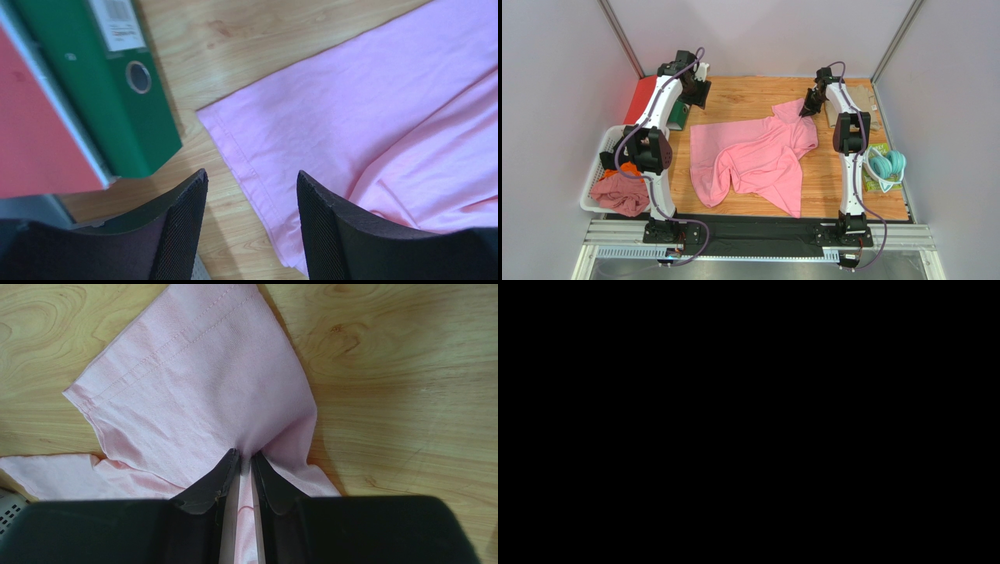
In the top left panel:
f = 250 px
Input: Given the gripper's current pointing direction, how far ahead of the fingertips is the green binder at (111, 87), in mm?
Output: 87 mm
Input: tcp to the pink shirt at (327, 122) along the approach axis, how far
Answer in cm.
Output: 13.0 cm
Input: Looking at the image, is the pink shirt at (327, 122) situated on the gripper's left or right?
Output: Right
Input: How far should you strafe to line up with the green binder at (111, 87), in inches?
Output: 4.6 in to the left
